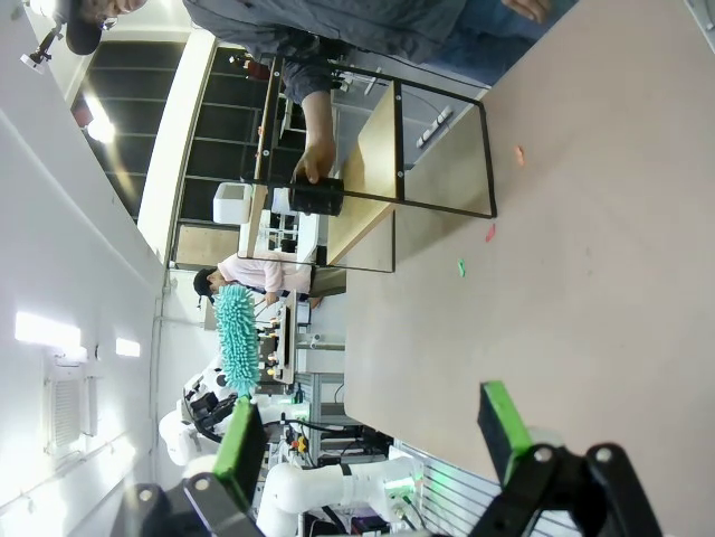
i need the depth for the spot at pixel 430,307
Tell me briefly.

The estimated depth of the spot at pixel 430,307 from the camera is 75.3 cm.

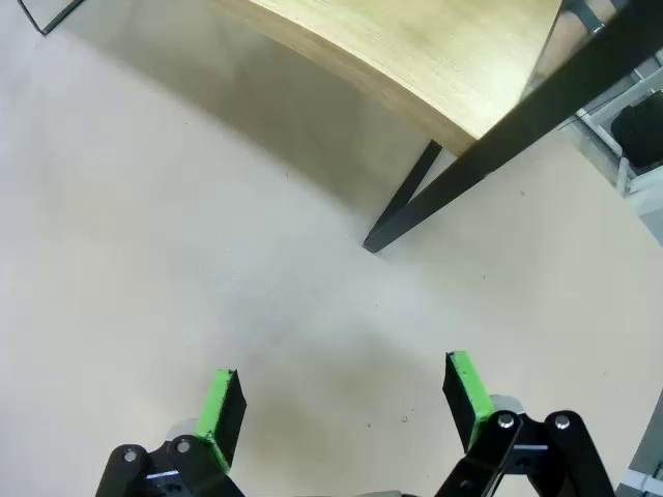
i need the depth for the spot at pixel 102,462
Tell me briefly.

The estimated depth of the spot at pixel 102,462 from the camera is 21.5 cm.

